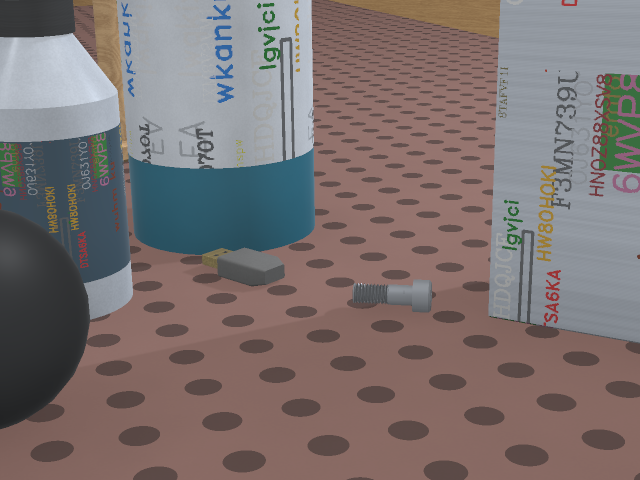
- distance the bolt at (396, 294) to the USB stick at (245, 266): 6.8 cm
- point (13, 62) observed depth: 36.4 cm
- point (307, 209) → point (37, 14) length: 16.5 cm
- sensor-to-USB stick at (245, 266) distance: 42.0 cm
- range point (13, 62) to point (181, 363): 12.3 cm
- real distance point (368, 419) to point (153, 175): 19.2 cm
